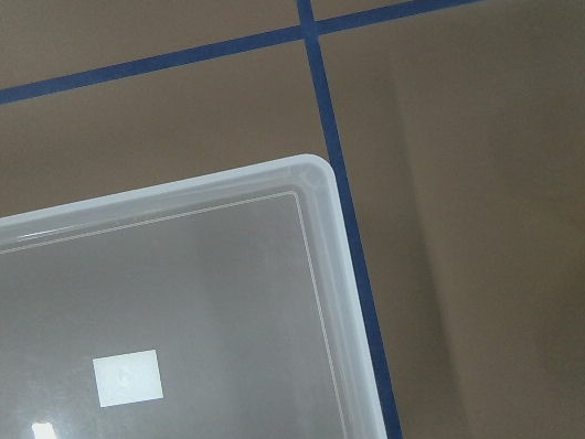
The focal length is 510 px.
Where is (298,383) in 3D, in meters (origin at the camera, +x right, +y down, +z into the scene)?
(0.004, 0.116, 0.365)

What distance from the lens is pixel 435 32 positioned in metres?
0.362

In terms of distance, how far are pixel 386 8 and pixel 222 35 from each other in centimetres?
11.7

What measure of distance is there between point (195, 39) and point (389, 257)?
0.671ft

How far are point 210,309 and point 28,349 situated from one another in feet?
0.430

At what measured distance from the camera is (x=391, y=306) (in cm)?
36.7

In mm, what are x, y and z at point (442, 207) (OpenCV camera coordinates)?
(106, -8, 367)

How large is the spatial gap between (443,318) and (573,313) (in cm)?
9.4

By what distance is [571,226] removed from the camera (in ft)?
1.217

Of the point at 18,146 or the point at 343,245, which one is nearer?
the point at 343,245

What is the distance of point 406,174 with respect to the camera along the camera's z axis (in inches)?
14.36

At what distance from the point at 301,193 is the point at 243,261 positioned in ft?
0.207

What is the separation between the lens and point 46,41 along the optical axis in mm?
350

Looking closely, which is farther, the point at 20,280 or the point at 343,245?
the point at 20,280

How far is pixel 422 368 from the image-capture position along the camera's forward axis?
370 millimetres

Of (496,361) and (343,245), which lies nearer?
(343,245)

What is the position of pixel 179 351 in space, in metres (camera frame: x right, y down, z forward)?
(-0.080, 0.093, 0.361)

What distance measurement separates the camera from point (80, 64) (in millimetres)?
352

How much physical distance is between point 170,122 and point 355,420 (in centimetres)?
24.6

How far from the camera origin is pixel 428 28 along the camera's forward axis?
0.362m

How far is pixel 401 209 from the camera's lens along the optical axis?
36.5 cm
